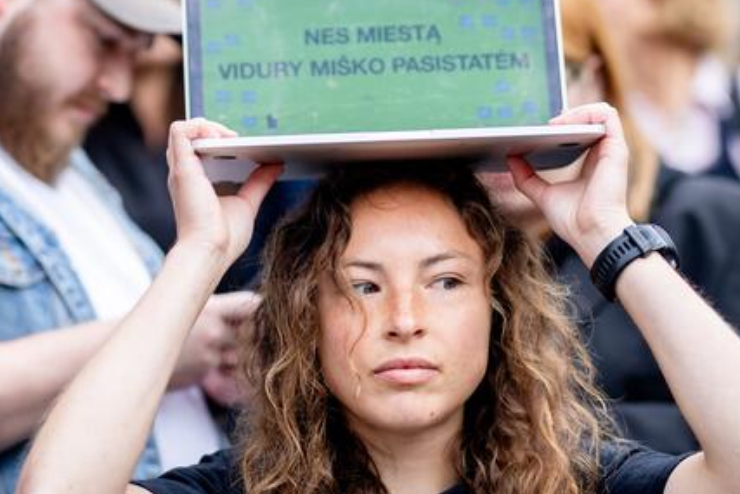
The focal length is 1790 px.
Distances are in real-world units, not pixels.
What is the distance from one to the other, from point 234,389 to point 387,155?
2.37ft

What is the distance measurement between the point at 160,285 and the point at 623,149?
72cm

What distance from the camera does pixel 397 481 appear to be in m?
2.71

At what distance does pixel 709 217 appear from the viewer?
351 centimetres

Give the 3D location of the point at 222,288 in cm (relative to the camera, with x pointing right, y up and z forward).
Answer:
(-31, -9, 381)

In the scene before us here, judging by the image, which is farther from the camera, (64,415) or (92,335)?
(92,335)

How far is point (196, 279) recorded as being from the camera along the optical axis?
2.61 m

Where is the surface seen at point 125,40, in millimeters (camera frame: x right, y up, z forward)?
(-464, 392, 3397)

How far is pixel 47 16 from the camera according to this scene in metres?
3.35

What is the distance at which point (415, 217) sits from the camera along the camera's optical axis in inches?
107

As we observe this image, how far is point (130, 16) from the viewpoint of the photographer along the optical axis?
333cm

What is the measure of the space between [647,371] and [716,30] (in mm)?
2034

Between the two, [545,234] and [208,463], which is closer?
[208,463]

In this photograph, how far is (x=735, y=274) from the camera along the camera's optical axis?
3.49 meters

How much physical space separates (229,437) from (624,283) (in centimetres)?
92

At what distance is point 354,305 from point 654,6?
2.75 m

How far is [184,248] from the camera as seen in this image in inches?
104

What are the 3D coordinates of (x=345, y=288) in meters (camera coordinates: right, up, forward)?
(-0.04, -0.06, 2.68)

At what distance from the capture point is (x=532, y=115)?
262cm

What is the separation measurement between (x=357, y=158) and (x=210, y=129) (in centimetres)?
27
